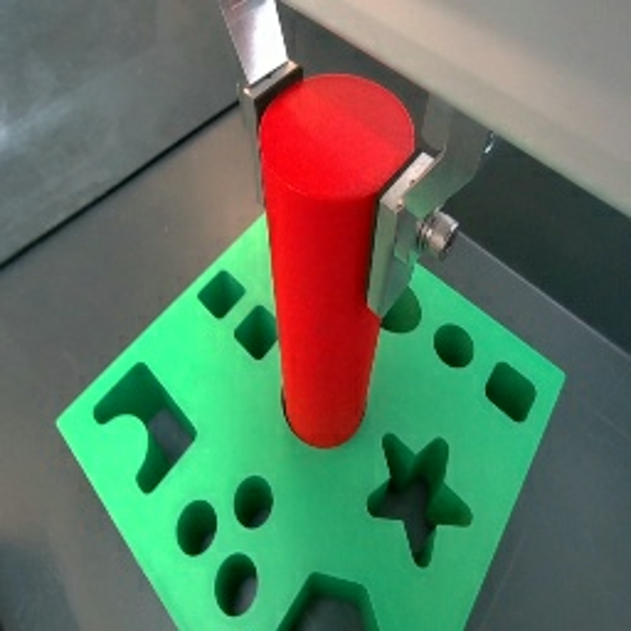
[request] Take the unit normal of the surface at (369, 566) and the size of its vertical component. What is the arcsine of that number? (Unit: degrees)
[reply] About 90 deg
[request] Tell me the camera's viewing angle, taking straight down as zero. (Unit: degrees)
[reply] About 37 deg
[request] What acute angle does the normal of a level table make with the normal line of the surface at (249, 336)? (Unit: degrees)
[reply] About 89 deg
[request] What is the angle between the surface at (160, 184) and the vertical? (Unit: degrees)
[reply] About 90 deg
